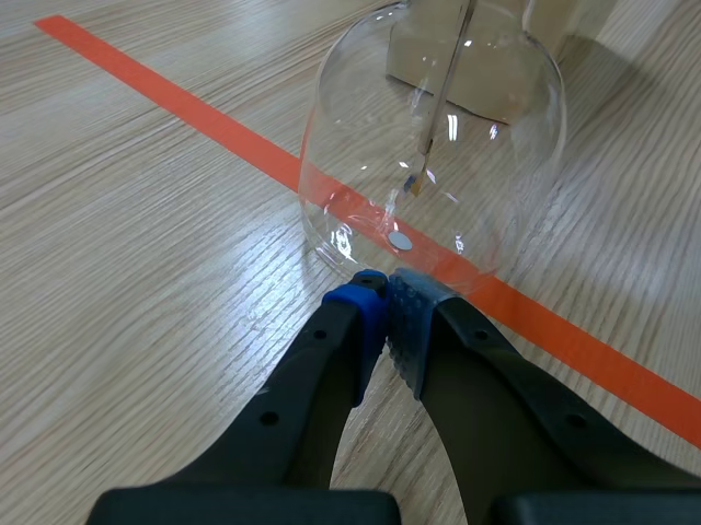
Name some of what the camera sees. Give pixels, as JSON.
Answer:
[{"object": "glass flask", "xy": [433, 143]}]

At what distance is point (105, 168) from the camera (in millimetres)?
210

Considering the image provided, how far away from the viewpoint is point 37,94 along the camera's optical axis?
0.240m

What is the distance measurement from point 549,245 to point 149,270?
18.2cm

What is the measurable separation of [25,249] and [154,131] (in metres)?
0.089

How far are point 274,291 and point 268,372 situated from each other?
0.035 metres

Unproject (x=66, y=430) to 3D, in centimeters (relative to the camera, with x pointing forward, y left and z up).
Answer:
(13.8, 9.4, -5.2)

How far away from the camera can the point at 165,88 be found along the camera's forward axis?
0.834 feet

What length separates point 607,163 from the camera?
251 millimetres

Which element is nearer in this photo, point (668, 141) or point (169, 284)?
point (169, 284)

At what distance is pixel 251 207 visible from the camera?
203mm

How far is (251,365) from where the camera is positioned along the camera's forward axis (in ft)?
0.515

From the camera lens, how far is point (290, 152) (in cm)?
22.9

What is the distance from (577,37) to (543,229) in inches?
9.13

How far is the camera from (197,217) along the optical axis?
0.647 feet

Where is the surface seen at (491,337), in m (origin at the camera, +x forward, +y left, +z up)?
(0.090, -0.029, -0.014)

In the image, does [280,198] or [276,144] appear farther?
[276,144]

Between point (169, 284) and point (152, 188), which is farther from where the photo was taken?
point (152, 188)
